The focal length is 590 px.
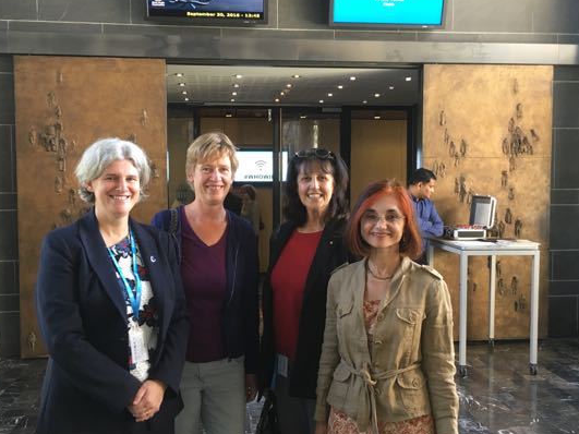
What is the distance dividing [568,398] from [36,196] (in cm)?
475

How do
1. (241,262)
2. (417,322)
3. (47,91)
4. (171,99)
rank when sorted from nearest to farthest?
(417,322) < (241,262) < (47,91) < (171,99)

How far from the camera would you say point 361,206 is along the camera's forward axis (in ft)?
6.61

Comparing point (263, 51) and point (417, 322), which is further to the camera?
point (263, 51)

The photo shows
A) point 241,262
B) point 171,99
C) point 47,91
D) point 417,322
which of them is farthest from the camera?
point 171,99

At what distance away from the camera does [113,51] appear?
5400mm

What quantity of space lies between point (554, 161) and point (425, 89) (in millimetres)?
1565

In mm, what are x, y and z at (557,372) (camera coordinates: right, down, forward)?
(2289, 1326, 5082)

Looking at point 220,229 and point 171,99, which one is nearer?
point 220,229

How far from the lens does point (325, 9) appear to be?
5659mm

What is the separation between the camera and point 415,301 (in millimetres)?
1896

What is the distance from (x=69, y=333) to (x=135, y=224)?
437 millimetres

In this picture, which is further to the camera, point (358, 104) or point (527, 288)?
point (358, 104)

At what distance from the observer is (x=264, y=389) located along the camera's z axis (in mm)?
2346

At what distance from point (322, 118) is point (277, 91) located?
190 cm

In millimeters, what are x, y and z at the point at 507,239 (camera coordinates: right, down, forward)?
(2082, 213, 5668)

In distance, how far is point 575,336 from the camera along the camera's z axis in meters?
6.24

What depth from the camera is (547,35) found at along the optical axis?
19.5ft

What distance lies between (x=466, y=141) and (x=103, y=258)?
4815 mm

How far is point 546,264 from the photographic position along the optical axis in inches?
240

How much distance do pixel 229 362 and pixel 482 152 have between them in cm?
446

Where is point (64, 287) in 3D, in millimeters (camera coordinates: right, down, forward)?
(-661, 207, 1728)

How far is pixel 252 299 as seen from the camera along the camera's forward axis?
232cm
